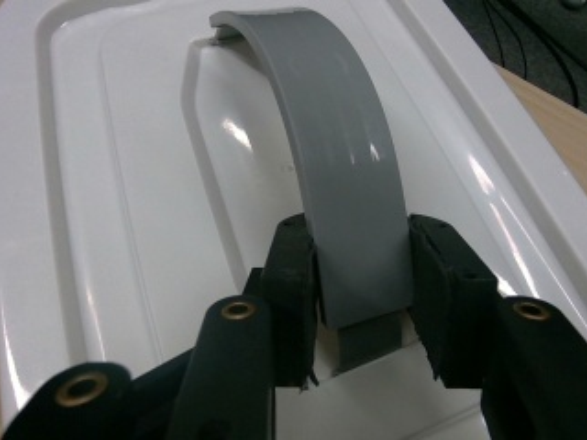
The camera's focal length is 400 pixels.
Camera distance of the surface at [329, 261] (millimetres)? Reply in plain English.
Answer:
Approximately 86 mm.
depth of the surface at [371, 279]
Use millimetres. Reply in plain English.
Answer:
Approximately 87 mm.
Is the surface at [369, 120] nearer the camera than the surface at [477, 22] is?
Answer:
Yes
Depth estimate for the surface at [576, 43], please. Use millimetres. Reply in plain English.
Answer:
Around 1180 mm.
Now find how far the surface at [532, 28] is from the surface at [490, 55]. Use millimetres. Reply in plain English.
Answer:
They're about 209 mm apart.
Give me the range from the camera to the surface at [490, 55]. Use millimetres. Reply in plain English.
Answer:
Depth: 1163 mm.
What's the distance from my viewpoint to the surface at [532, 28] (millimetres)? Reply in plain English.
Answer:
About 1211 mm from the camera.
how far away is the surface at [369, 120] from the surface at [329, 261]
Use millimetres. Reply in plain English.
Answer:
34 mm
